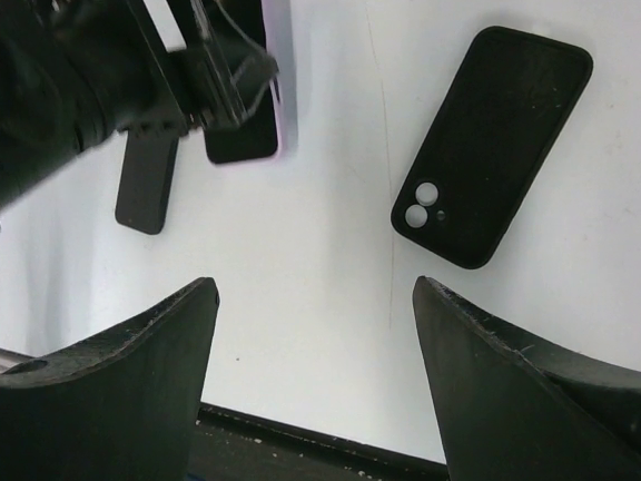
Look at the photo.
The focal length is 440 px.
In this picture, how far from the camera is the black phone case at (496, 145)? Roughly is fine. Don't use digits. twenty-nine centimetres
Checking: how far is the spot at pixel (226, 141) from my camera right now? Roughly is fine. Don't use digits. thirty-five centimetres
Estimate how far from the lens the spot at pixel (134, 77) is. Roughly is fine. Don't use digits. twenty-three centimetres
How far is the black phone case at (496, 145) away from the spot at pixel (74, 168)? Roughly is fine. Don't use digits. forty-nine centimetres
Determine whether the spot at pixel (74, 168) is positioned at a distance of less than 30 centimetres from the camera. no
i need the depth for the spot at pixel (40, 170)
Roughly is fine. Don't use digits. nineteen centimetres
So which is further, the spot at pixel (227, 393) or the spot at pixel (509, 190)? the spot at pixel (227, 393)
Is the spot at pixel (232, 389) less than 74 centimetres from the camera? yes
